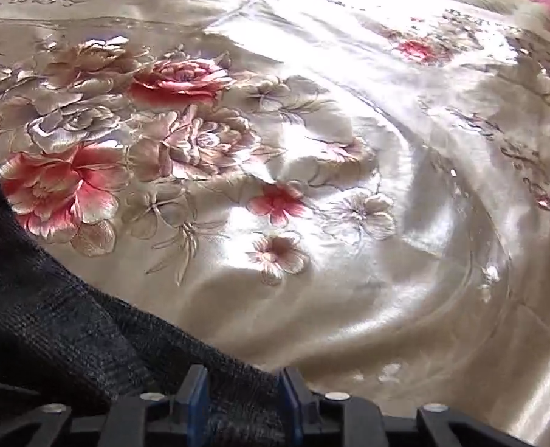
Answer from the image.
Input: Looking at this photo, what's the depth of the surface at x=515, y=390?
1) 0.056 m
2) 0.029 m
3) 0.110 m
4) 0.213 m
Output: 4)
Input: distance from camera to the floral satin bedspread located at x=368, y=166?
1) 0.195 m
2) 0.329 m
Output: 2)
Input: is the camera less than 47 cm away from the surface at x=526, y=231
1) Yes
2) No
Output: 1)
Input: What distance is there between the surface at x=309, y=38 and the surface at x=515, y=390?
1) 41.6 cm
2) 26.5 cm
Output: 1)
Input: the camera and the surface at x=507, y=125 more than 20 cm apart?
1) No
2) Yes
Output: 2)
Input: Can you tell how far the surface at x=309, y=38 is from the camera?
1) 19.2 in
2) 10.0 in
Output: 1)
